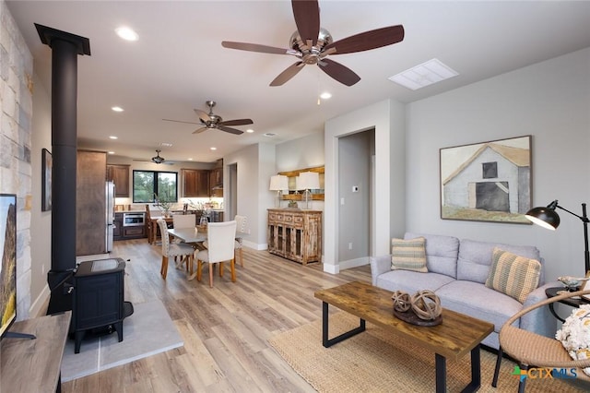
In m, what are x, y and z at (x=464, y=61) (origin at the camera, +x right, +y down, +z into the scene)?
(1.67, -1.33, 2.65)

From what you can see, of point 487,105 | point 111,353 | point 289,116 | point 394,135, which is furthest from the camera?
point 289,116

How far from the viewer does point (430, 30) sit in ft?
7.11

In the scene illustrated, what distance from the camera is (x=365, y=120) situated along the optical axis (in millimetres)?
3990

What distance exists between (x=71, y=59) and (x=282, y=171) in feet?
15.4

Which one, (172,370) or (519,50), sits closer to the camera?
(172,370)

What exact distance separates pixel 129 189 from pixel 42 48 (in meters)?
6.92

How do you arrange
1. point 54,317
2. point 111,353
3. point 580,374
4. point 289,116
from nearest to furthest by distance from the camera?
point 580,374, point 54,317, point 111,353, point 289,116

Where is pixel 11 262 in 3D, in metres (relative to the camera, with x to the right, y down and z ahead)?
(-1.68, 0.39, 1.60)

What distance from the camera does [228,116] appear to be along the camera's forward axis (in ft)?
14.5

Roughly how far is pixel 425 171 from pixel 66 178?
396 centimetres

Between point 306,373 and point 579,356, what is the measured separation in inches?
62.8

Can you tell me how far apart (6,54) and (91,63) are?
0.79m

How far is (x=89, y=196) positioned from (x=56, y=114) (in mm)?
4134

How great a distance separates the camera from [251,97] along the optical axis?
361cm

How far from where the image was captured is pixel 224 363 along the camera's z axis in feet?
6.97

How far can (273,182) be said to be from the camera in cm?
610

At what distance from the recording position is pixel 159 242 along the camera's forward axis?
7562 mm

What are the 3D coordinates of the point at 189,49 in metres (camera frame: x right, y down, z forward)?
(-0.96, -1.33, 2.44)

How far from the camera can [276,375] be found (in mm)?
1982

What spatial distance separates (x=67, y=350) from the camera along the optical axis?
2.26 m

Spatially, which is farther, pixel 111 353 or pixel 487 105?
pixel 487 105
